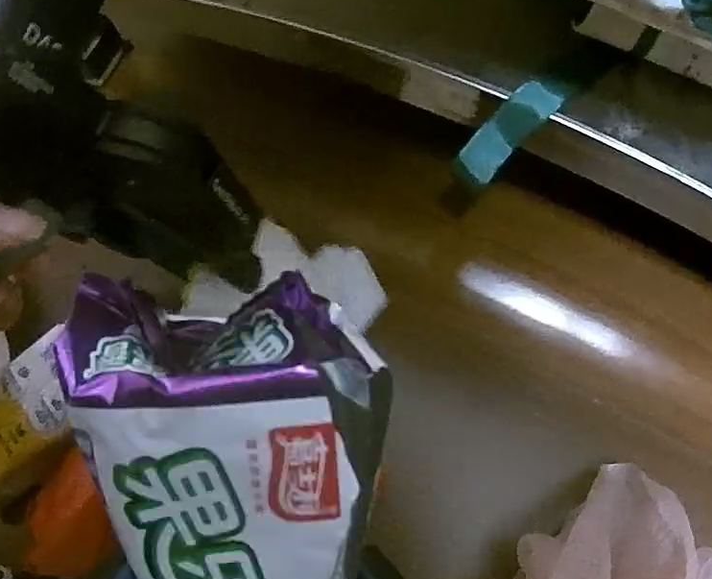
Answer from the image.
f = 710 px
Can you tell how far the purple-and-white snack bag at (247,510) is from the camera, in cm? Return JSON.
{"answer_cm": 10.0}
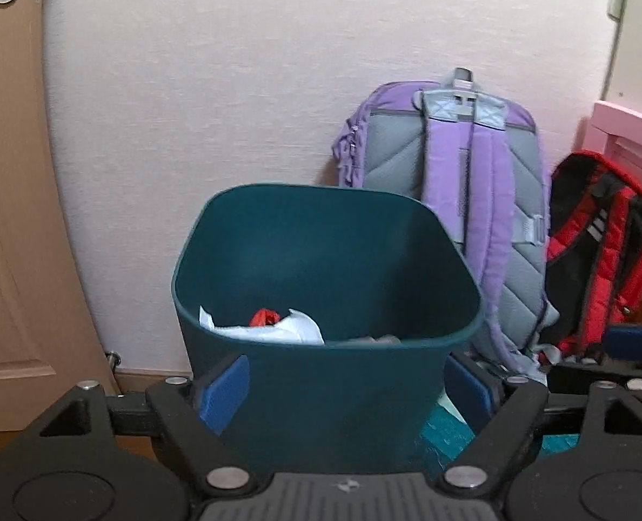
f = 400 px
Can you tell how far the purple backpack at (466,160) is from the camera, in cm? Return JSON.
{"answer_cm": 52.4}
